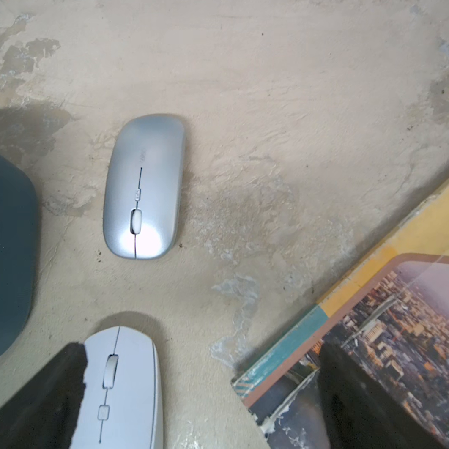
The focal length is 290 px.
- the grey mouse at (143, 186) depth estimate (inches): 8.2
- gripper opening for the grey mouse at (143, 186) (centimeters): 5.7
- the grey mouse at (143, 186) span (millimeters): 107
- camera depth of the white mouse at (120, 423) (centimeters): 16.2
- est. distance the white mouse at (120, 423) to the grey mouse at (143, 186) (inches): 5.4
